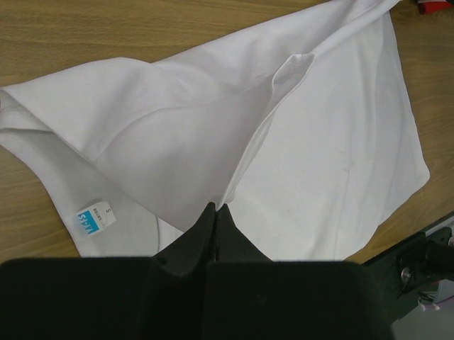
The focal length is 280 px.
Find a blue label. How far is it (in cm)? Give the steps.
Pixel: (86, 217)
Endpoints: (82, 212), (93, 231)
Apparent span = sqrt((93 - 82)^2 + (231 - 212)^2) = 22 px
Physical span ≈ 1.9 cm
Depth = focal length * physical span / apparent span = 280 * 1.9 / 22 = 24.2 cm
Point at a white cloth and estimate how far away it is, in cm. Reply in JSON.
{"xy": [286, 111], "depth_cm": 35.1}
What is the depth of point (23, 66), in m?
0.215
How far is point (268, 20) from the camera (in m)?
0.337
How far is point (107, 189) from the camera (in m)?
0.247
